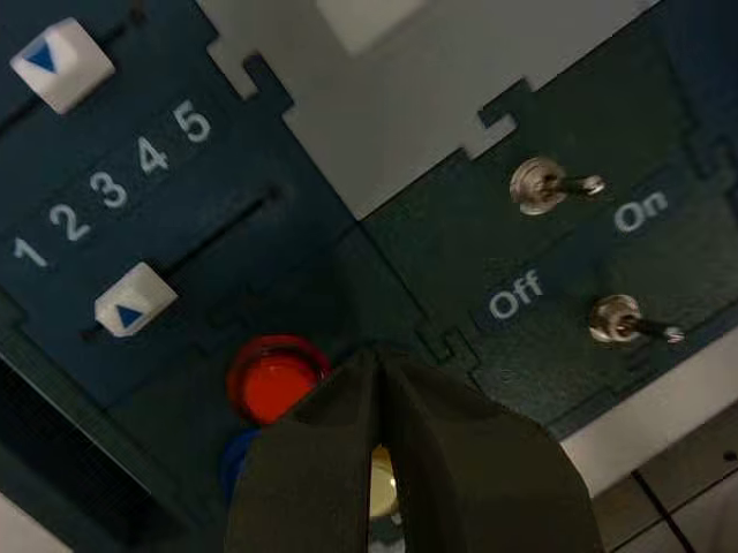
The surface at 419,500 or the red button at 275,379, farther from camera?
The red button at 275,379.
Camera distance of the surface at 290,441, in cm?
Approximately 8.1 centimetres.
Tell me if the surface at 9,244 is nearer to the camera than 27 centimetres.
Yes.
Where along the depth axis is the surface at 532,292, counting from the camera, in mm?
Approximately 165 millimetres.
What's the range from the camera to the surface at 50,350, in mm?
Approximately 146 millimetres.
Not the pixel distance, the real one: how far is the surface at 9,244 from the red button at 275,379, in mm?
Approximately 85 millimetres.
